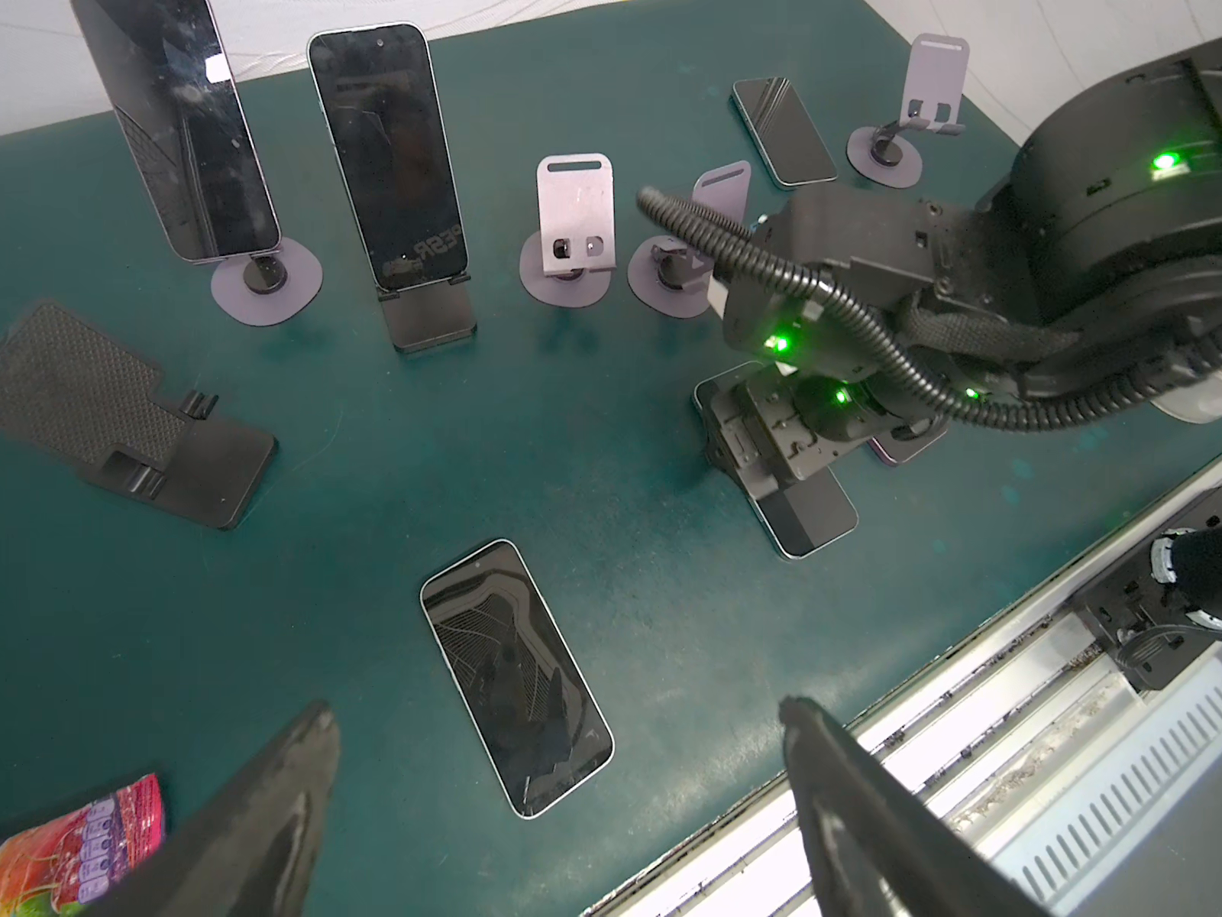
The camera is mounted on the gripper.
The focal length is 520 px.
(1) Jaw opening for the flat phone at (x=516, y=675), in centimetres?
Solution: roughly 7.1cm
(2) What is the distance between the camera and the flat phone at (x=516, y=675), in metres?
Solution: roughly 0.332m
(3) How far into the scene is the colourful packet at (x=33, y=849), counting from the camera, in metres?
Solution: roughly 0.263m
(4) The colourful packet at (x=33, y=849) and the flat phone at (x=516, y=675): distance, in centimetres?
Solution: roughly 25.7cm
